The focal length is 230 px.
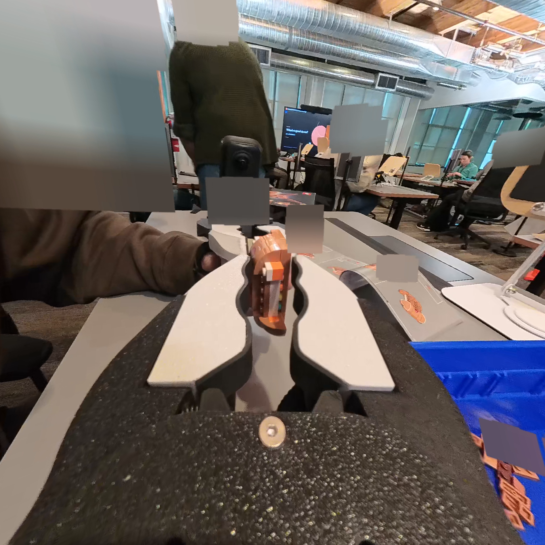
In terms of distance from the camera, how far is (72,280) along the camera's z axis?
322 mm

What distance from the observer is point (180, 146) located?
185.6cm

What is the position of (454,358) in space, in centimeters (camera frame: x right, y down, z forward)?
(12.9, 6.1, 16.2)

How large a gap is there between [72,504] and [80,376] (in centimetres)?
24.8

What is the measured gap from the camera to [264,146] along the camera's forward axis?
1153mm

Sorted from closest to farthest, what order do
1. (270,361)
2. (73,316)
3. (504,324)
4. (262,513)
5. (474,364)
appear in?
(262,513), (474,364), (270,361), (504,324), (73,316)

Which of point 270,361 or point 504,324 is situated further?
point 504,324

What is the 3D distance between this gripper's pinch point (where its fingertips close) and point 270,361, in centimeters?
15.8

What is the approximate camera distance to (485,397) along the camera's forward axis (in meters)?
0.184

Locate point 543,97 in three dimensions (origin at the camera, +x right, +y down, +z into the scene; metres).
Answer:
(5.697, -3.676, 4.803)

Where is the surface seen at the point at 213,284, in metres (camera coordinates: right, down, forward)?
(-0.026, 0.005, 0.101)

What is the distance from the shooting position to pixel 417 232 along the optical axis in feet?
11.947

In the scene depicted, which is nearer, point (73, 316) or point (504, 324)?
point (504, 324)

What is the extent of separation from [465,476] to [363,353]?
0.032 meters

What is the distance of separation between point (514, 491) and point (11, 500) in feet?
1.130

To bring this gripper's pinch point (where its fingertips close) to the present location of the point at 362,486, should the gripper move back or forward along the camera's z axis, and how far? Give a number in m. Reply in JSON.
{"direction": "back", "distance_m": 0.102}

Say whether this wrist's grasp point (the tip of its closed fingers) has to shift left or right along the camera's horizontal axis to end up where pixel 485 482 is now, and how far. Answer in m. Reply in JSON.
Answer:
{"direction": "right", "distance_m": 0.044}

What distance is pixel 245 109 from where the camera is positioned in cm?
107.6

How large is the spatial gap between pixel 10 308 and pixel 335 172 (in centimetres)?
253.4

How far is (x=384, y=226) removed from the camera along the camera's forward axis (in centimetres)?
77.4

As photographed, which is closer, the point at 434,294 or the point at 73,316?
the point at 434,294

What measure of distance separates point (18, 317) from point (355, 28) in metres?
5.885

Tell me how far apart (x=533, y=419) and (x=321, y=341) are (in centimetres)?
27.2

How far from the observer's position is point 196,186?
5.714 ft

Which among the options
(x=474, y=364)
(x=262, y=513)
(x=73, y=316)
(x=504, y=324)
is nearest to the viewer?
(x=262, y=513)

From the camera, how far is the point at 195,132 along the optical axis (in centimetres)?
111.5

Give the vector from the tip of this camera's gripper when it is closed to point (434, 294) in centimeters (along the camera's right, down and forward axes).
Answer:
(26.2, 4.4, 22.4)
